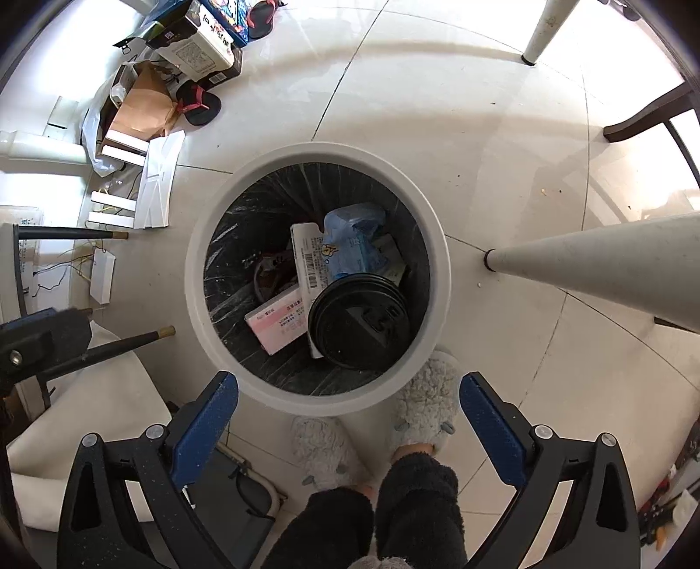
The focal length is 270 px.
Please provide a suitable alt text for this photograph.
An overhead view of a lined waste bin on a tiled floor, with a person in fuzzy slippers standing beside it and gripper jaws at the lower edge.
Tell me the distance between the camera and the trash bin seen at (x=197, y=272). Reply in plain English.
Close to 24.3 cm.
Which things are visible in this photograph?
Visible are a round bin with a dark liner, a black lid, small boxes, a crumpled blue wrapper, fuzzy slippers, dark flip-flops, pale furniture legs, cardboard packaging and two gripper jaws with blue pads.
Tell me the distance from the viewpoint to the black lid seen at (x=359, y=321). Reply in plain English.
Roughly 21.7 cm from the viewpoint.
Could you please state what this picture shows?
The picture shows a robotic or hand-held gripper positioned above a round bin containing discarded items, while a person in dark trousers and fluffy slippers stands nearby on a tiled floor.
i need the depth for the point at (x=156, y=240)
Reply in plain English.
It's 55.6 cm away.
